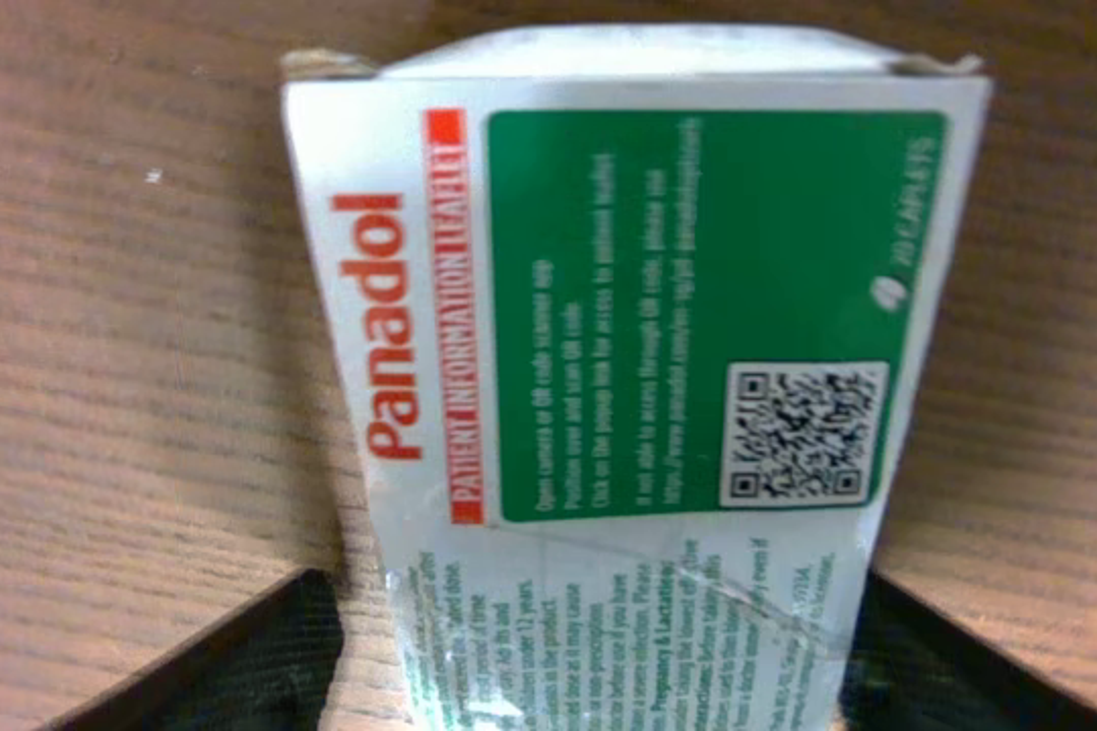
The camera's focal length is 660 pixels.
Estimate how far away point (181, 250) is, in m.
0.08
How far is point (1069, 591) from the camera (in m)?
0.10
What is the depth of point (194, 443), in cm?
9.1
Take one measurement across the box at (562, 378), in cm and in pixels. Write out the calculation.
Real size ≈ 4.5 cm
Opposite edges: (344, 378), (917, 378)
Apparent size = 917 − 344 = 573 px
